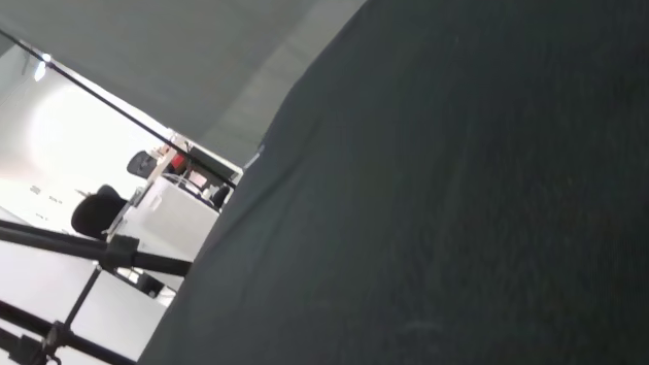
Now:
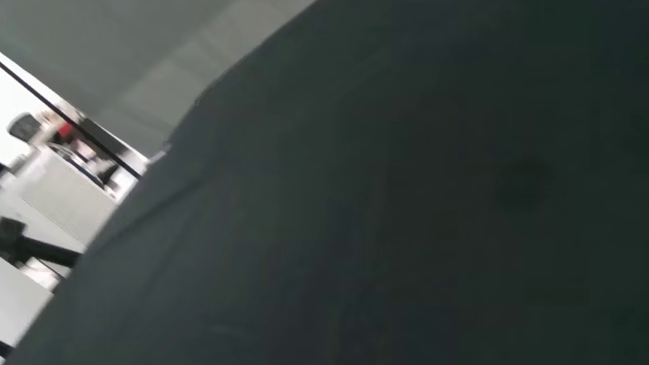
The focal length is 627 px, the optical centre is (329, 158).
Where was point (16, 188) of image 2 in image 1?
[137, 218]
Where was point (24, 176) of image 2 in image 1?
[143, 207]
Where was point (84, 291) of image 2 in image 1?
[197, 292]
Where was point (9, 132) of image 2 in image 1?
[129, 171]
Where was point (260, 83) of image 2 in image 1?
[341, 66]
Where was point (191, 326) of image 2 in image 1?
[293, 303]
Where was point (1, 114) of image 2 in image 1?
[119, 155]
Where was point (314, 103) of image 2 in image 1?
[395, 67]
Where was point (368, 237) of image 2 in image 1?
[464, 176]
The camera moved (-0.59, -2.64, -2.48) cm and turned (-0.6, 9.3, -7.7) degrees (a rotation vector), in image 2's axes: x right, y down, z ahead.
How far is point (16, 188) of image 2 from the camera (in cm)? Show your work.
In image 1: (137, 218)
Lens distortion: small
With the camera's turn undone = (137, 218) rotated by (0.6, -9.3, 7.7) degrees = (13, 180)
Parallax in y = 180 - 188 = -8 px, too small to triangulate
Estimated depth: about 234.0 cm
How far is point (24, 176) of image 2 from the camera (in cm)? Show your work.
In image 1: (143, 207)
Lens distortion: small
With the camera's turn undone = (143, 207) rotated by (0.6, -9.3, 7.7) degrees = (21, 169)
Parallax in y = 169 - 176 = -7 px, too small to triangulate
Estimated depth: about 238.3 cm
